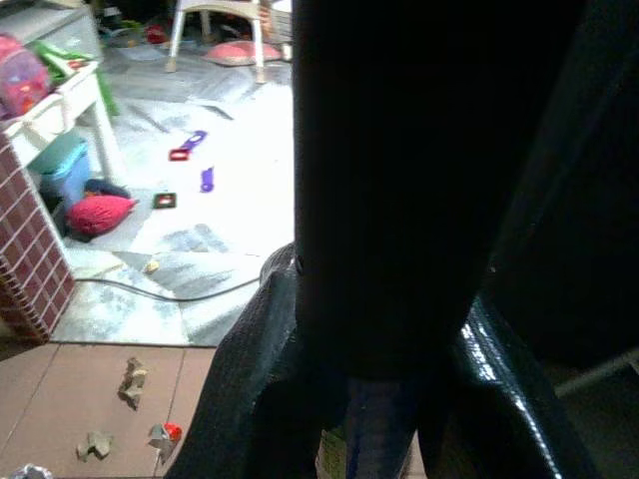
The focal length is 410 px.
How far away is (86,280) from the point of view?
1071 mm

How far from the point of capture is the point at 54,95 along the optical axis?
0.978 meters

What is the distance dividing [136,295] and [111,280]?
92 millimetres

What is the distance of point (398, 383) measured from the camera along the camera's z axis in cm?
6.3

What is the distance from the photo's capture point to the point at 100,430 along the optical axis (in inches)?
31.77

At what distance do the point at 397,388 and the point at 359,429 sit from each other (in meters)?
0.012

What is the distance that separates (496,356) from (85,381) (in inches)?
39.87

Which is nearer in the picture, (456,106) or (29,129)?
(456,106)

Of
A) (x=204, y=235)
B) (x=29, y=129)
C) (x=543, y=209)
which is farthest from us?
(x=204, y=235)

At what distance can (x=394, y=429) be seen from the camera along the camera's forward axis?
0.233ft

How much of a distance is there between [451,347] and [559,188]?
76.2 centimetres

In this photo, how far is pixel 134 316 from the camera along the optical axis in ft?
3.283

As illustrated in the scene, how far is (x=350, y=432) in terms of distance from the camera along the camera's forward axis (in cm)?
7.1

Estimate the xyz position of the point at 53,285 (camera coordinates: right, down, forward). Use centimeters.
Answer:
(-61.8, 12.0, 94.1)

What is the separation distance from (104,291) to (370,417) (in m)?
1.139

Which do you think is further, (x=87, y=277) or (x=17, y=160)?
(x=87, y=277)

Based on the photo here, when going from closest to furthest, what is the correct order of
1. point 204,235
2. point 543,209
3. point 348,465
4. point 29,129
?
1. point 348,465
2. point 543,209
3. point 29,129
4. point 204,235

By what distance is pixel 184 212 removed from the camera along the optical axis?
51.56 inches

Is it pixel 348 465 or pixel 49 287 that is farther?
pixel 49 287

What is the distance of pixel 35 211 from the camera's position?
2.856 feet

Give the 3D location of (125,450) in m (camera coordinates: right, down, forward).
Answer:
(-0.376, 0.420, 0.785)

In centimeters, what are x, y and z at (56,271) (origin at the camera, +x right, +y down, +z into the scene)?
(-61.9, 8.9, 95.4)

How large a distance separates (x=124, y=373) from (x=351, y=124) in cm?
99.4
